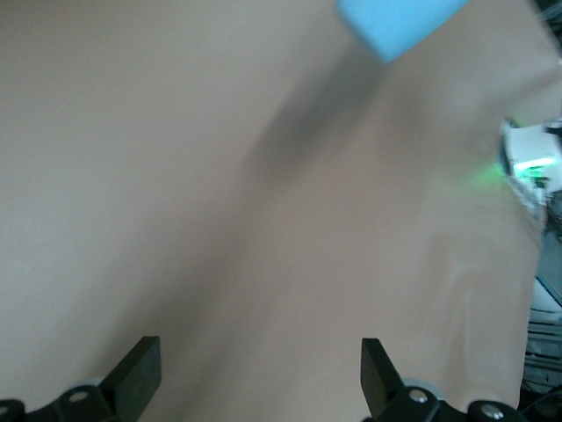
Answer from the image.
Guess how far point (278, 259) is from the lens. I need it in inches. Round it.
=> 19 in
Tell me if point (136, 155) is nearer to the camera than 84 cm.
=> yes
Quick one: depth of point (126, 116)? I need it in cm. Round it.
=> 40 cm
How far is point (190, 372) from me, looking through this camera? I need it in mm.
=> 401 mm
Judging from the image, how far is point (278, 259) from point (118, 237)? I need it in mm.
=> 208 mm
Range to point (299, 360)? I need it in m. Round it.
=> 0.47 m
